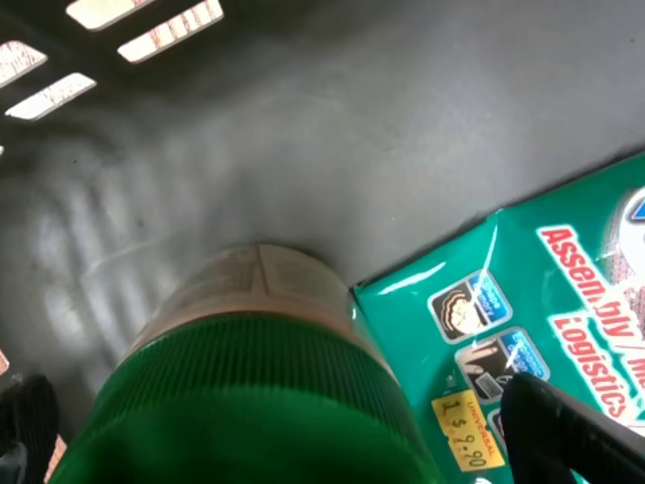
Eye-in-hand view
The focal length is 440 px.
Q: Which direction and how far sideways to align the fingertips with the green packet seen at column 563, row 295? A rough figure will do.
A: right: 0.07 m
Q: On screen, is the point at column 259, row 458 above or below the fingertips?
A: below
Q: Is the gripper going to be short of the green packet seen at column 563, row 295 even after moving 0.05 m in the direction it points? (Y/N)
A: N
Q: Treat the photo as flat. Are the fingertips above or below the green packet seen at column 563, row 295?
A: below
